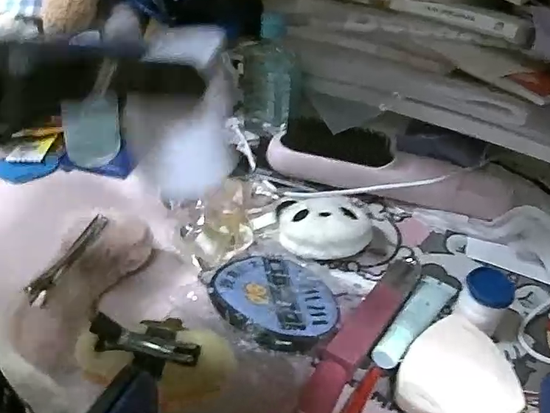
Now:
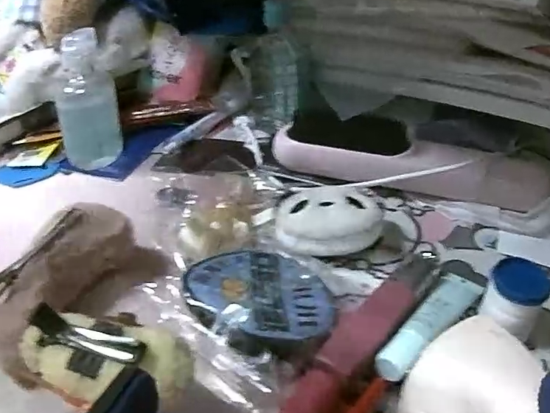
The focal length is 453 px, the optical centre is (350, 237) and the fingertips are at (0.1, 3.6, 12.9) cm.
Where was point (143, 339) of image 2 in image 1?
[196, 341]
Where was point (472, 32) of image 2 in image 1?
[455, 57]
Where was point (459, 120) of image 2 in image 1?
[436, 135]
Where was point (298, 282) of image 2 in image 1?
[307, 285]
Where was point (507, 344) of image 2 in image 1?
[477, 338]
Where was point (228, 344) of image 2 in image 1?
[256, 340]
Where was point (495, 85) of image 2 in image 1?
[471, 110]
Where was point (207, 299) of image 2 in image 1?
[235, 303]
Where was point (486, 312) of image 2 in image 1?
[460, 311]
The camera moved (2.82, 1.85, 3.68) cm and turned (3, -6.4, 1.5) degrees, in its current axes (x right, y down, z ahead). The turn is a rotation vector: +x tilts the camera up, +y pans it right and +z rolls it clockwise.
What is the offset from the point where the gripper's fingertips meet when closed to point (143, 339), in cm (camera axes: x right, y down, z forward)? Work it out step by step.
In image 1: (196, 341)
Lens distortion: too large to triangulate
Depth by eye ~ 14.0 cm
Right of the camera ~ -7.1 cm
Down from the camera ~ 3.5 cm
Offset = (right, down, depth) - fingertips = (-7.1, 3.5, 14.0) - (0.1, 3.6, 12.9) = (-7.2, -0.1, 1.1) cm
Between the fingers? no
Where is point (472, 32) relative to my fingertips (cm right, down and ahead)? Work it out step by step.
In image 1: (455, 57)
Lens distortion: too large to triangulate
Depth by eye ~ 29.5 cm
Right of the camera ~ 8.9 cm
Down from the camera ~ -14.9 cm
Offset = (right, down, depth) - fingertips = (8.9, -14.9, 29.5) - (0.1, 3.6, 12.9) = (8.8, -18.5, 16.6) cm
Between the fingers? no
